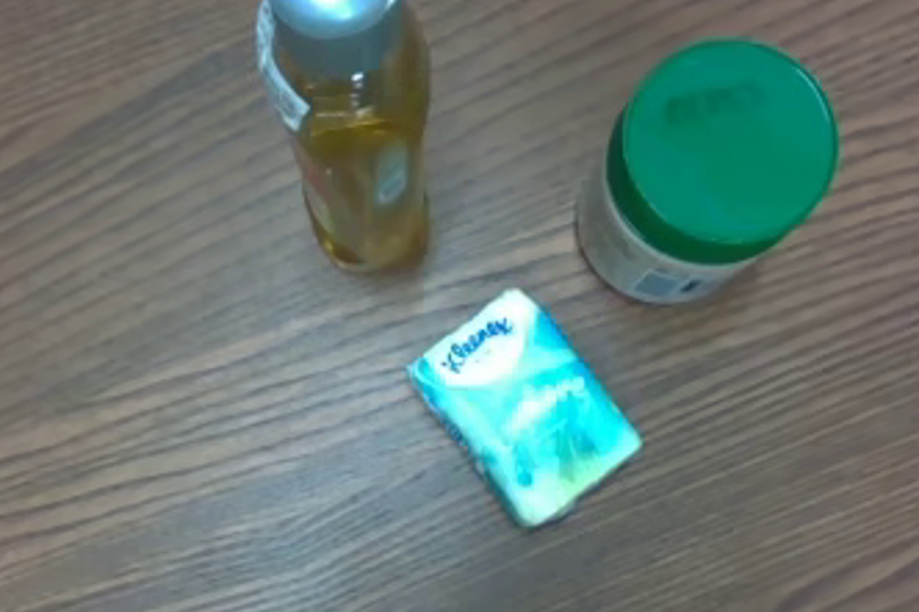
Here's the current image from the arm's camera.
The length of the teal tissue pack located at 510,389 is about 0.072 meters.
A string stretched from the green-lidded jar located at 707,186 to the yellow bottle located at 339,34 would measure 0.128 meters.
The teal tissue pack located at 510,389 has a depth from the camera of 0.321 meters.
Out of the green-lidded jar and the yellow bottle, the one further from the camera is the green-lidded jar.
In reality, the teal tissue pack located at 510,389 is 0.051 meters wide.
